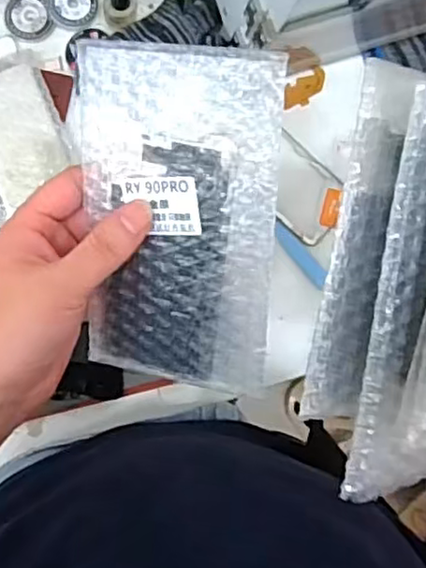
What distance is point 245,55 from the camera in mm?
271

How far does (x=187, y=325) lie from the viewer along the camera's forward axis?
1.130 feet

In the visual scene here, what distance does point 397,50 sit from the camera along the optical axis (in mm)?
616

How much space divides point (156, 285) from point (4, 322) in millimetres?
80

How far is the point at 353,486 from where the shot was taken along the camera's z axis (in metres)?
0.332

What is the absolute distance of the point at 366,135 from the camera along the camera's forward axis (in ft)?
0.977

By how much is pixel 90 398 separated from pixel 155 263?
0.297 meters

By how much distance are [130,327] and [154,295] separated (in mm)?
28

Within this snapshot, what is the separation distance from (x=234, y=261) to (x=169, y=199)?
0.044 metres

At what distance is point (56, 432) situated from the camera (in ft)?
1.946

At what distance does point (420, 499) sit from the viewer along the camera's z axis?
4.316 feet

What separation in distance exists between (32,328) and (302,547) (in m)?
0.163

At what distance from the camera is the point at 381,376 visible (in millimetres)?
321

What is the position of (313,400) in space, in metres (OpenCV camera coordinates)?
(0.046, 0.054, 0.321)

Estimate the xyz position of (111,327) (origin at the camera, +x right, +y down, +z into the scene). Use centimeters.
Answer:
(-5.8, 2.4, 36.3)

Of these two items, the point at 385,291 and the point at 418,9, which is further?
the point at 418,9

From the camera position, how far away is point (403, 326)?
1.036 ft

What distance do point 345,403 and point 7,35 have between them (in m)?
0.461

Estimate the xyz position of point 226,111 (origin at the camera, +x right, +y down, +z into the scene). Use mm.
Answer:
(6, -78, 284)
